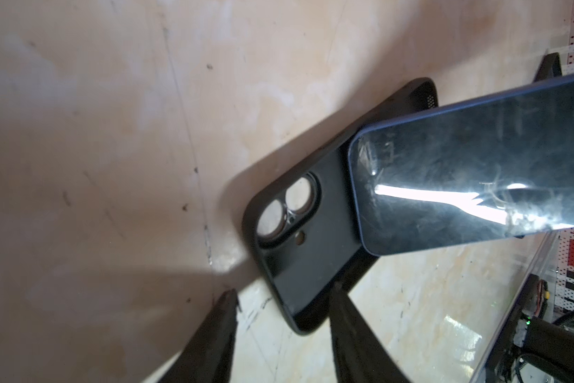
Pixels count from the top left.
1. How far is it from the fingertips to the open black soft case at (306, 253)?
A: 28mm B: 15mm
A
